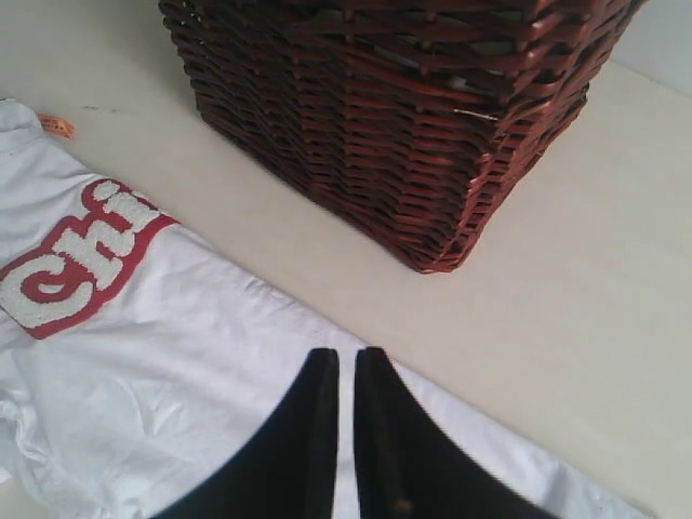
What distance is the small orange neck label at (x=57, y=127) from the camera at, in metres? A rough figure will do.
about 0.49 metres
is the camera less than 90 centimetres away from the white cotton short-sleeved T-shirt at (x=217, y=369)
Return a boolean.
true
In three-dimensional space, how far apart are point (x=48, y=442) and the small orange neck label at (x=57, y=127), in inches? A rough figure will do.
about 11 inches
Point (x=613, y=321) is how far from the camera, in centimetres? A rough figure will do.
about 39 centimetres
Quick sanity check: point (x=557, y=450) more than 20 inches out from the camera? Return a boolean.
false
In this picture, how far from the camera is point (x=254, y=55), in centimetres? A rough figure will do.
about 33 centimetres
